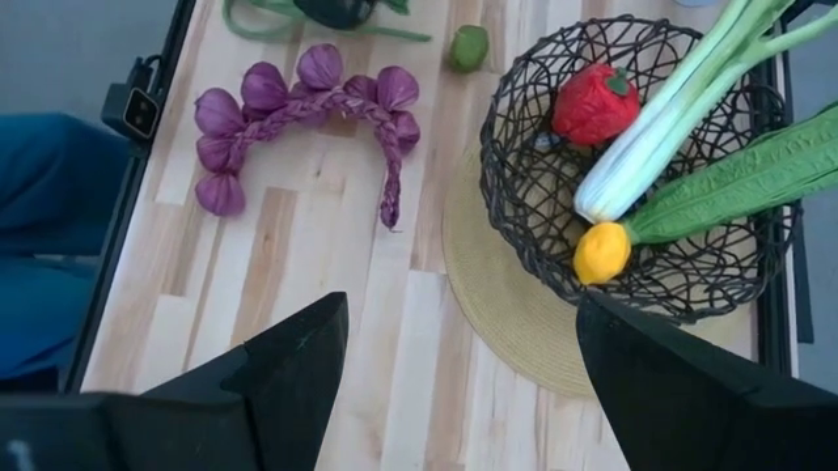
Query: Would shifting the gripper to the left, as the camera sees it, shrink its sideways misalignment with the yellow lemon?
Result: no
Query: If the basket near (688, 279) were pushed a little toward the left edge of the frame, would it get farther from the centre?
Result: no
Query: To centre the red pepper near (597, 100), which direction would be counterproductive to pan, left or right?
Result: left
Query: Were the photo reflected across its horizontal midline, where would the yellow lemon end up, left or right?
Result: right
